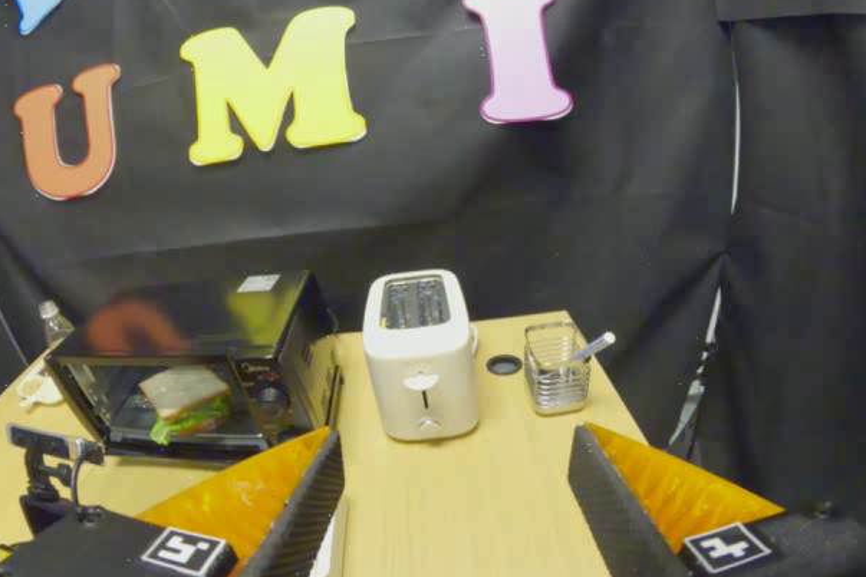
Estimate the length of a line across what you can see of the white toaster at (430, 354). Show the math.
Actual span ≈ 12.0 cm
Edges: (368, 361), (476, 349)
Span in the image = √((476 - 368)² + (361 - 349)²) = 109 px
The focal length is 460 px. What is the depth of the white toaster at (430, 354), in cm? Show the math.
Distance = focal length × actual span / span in the image = 460 × 12.0 / 109 = 50.6 cm
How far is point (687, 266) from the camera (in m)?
0.89
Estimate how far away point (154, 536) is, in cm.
6.3
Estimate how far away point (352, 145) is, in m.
0.81
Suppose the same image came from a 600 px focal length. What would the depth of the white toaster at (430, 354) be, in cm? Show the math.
Distance = focal length × actual span / span in the image = 600 × 12.0 / 109 = 66.1 cm
